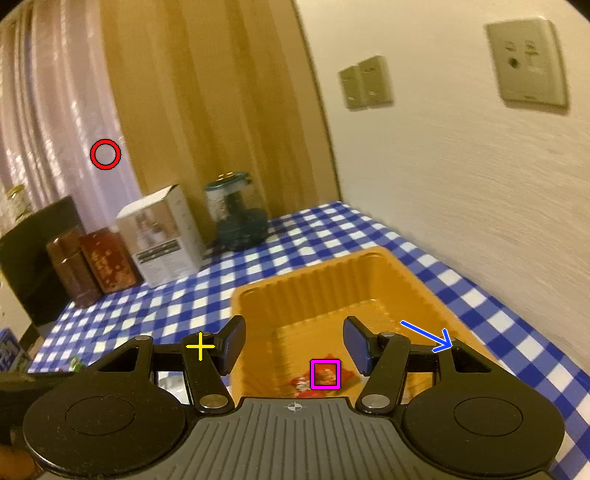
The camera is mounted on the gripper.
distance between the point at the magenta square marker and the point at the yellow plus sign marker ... 0.211 m
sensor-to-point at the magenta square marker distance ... 0.264 m
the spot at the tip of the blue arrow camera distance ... 0.079 m
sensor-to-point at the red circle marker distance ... 1.219 m
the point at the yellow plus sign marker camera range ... 0.086 m
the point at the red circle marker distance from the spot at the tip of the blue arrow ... 1.705 m
